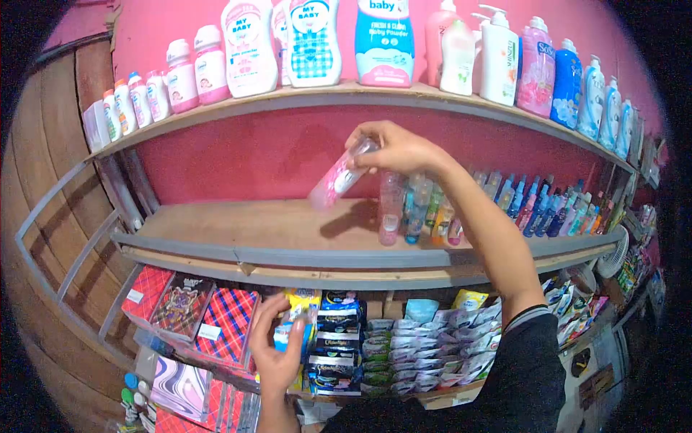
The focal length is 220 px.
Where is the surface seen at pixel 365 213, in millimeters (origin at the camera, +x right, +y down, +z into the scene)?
(82, -7, 630)

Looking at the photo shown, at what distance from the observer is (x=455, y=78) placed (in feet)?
0.88

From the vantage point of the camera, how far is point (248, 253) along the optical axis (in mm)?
466

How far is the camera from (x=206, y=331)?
1.755 ft

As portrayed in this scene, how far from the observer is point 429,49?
30.4 centimetres

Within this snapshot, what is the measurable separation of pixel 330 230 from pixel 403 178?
22.9cm

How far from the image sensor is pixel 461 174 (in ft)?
0.80

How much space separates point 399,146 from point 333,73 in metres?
0.17

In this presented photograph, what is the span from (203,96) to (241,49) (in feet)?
0.39

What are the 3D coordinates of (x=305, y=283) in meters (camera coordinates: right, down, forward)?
(-0.070, 0.149, 0.474)

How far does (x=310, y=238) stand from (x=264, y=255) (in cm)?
13.8

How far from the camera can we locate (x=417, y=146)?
25.6 cm

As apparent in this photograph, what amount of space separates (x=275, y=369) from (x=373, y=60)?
468mm

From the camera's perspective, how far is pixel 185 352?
537 millimetres

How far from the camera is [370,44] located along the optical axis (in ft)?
0.82

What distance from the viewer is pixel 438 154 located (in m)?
0.25

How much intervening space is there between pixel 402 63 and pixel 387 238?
37.0cm

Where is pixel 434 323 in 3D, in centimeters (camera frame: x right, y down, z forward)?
(33.6, 37.2, 64.5)
